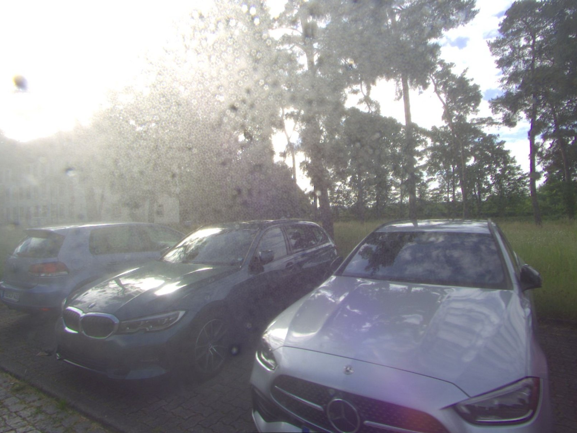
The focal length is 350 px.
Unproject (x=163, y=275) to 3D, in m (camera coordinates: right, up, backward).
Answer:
(-1.38, -0.62, -3.88)

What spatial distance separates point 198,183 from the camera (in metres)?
24.8

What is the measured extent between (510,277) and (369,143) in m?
9.06

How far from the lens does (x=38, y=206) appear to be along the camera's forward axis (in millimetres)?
62597

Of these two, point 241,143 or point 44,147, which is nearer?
point 241,143

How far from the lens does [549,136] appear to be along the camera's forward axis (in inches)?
1691

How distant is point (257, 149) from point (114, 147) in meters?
13.4

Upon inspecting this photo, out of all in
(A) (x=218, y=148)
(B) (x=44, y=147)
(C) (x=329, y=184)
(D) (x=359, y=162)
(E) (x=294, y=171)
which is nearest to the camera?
(A) (x=218, y=148)

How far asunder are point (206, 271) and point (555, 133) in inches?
1797

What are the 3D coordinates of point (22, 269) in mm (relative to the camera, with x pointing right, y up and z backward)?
(-3721, -715, -4932)

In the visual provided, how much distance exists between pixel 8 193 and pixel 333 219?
7865cm

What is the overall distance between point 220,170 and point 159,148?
14.4ft

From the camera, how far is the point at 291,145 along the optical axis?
9.55 metres

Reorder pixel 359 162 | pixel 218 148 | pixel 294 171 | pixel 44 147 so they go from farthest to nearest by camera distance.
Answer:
1. pixel 359 162
2. pixel 44 147
3. pixel 294 171
4. pixel 218 148

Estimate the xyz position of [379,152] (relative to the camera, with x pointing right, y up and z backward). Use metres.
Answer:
(3.08, 2.08, -12.07)

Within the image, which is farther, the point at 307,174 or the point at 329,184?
the point at 329,184

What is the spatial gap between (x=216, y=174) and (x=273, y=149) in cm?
436

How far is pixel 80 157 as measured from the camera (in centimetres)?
2067

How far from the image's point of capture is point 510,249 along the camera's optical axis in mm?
3343

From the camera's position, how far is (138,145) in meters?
31.4

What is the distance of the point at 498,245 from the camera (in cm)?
311

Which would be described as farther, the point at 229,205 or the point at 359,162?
the point at 359,162

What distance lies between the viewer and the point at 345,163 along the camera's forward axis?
1331cm
